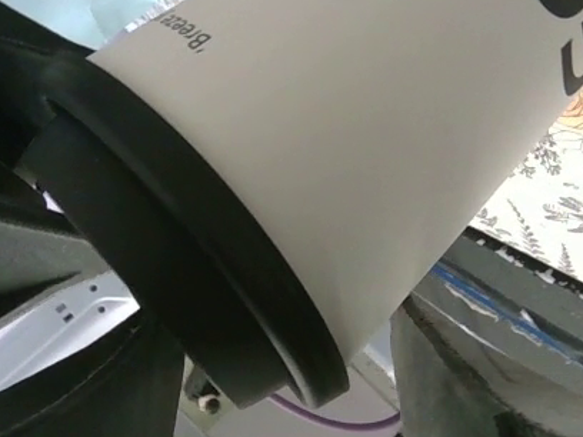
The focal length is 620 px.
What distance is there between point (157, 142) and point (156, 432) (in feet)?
0.163

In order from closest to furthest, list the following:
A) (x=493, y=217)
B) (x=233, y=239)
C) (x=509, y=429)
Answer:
(x=509, y=429), (x=233, y=239), (x=493, y=217)

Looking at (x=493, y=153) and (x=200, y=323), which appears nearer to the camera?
(x=200, y=323)

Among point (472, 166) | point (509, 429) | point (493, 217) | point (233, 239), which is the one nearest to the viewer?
point (509, 429)

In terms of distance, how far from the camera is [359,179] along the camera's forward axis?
0.333 feet

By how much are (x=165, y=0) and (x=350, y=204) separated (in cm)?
42.8

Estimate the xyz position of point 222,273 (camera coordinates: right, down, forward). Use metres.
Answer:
(-0.010, 0.008, 0.093)

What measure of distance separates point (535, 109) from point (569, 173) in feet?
0.322

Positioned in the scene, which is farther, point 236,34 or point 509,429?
point 236,34

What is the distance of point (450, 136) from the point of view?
110 millimetres

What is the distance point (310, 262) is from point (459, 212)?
0.036m

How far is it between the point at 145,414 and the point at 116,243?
28 mm

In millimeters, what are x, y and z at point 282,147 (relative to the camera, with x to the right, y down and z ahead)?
(-1, -11, 98)

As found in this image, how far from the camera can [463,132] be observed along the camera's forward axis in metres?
0.112

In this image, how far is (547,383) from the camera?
0.088m

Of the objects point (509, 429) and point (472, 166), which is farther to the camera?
point (472, 166)

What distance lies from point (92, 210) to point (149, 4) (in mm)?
442

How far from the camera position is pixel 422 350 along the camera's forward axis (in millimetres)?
103

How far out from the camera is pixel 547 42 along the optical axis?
4.74 inches

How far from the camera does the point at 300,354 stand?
0.319 ft

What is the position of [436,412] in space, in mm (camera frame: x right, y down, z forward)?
(22, 29, 94)

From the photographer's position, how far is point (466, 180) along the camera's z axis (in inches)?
4.53

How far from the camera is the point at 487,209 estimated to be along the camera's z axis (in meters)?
0.279
